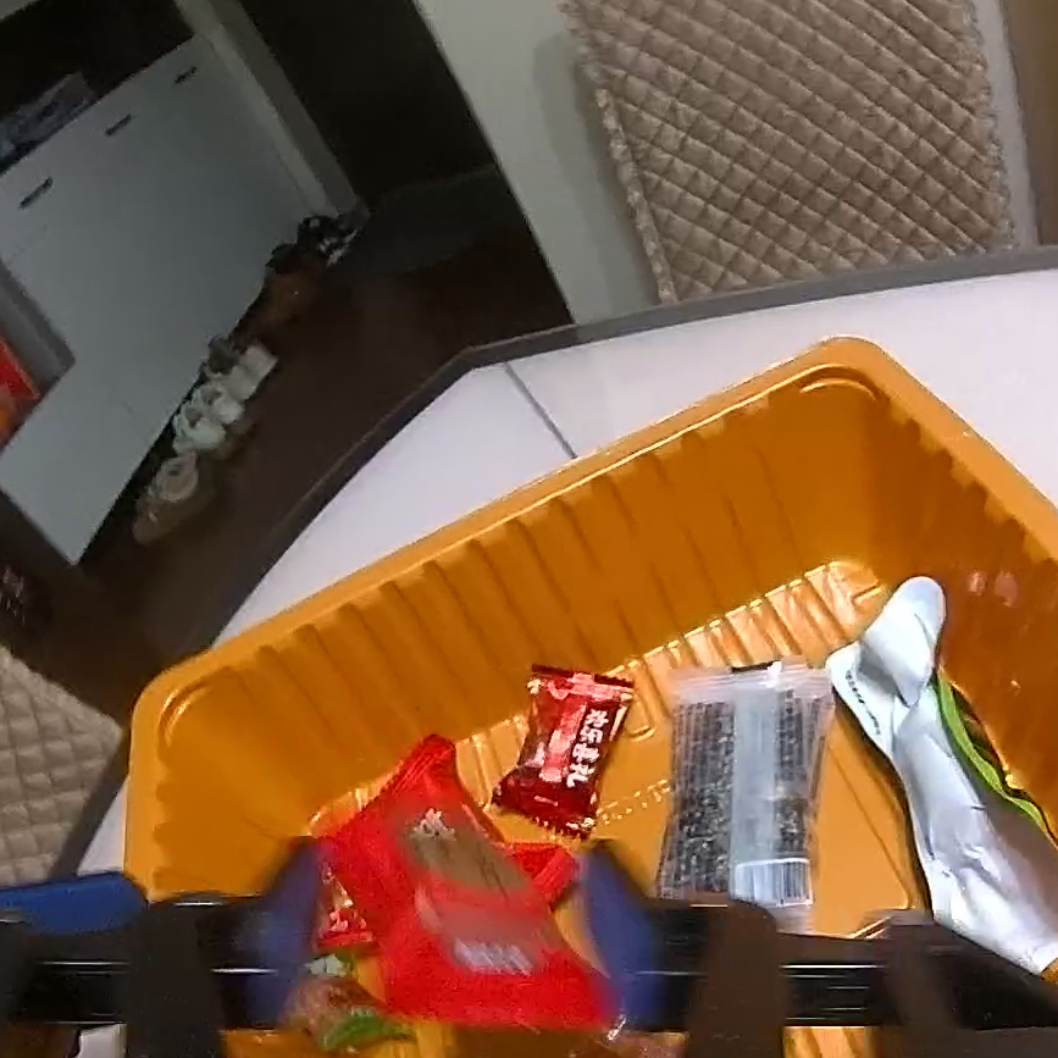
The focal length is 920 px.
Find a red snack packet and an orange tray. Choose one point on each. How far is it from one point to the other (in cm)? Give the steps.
Red snack packet: at (572, 708), depth ~ 28.4 cm
Orange tray: at (762, 520), depth ~ 28.0 cm
Difference in the image plane ~ 8.6 cm
Depth difference = 28.4 - 28.0 = 0.4 cm
Distance = sqrt(difference in the image plane**2 + depth difference**2) = sqrt(8.6**2 + 0.4**2) = 8.6 cm
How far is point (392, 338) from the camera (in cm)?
219.7
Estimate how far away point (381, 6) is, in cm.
226.4
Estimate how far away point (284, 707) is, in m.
0.301
